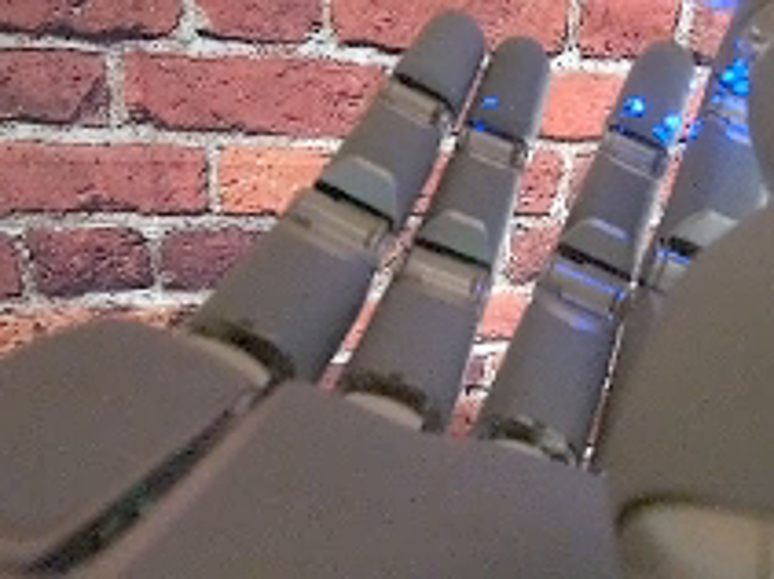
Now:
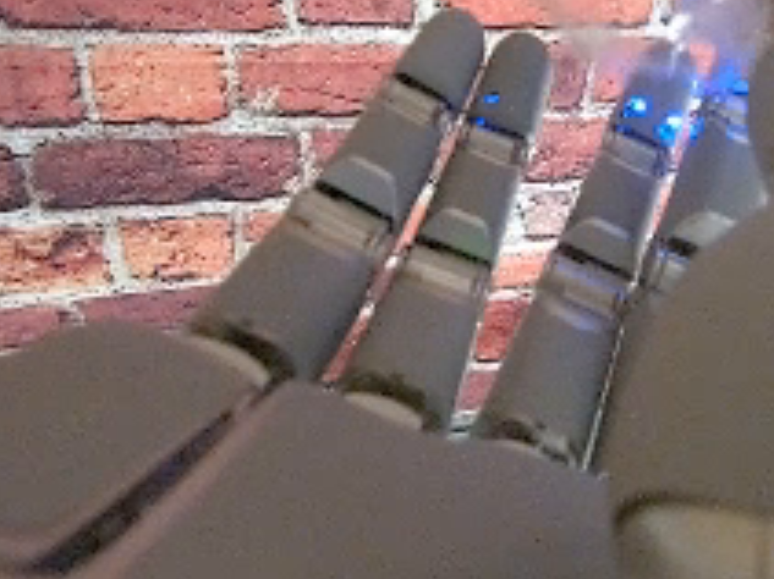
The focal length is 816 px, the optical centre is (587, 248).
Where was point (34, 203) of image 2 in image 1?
[157, 283]
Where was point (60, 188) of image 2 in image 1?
[181, 271]
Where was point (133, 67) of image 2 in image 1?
[254, 166]
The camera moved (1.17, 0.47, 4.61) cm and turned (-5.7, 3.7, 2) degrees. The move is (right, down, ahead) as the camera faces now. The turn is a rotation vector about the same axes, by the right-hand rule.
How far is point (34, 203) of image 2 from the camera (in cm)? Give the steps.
Match in image 1: (157, 283)
Lens distortion: small
Corrected for the turn = (157, 283) rotated by (5.7, -3.7, -2) degrees = (87, 218)
Shift in x = 87 - 34 = 53 px
Pixels from centre = 87 - 587 = -500 px
Depth = (focal length * move right - pixels from centre * move ahead) / shift = (816 * 1.17 - (-500) * 4.61) / 53 = (954.72 - (-2305)) / 53 = 3259.72 / 53 = 61.5 cm
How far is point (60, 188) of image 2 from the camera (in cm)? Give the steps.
Match in image 1: (181, 271)
Lens distortion: small
Corrected for the turn = (181, 271) rotated by (5.7, -3.7, -2) degrees = (112, 205)
Shift in x = 112 - 60 = 52 px
Pixels from centre = 112 - 587 = -475 px
Depth = (focal length * move right - pixels from centre * move ahead) / shift = (816 * 1.17 - (-475) * 4.61) / 52 = (954.72 - (-2189.75)) / 52 = 3144.47 / 52 = 60.5 cm
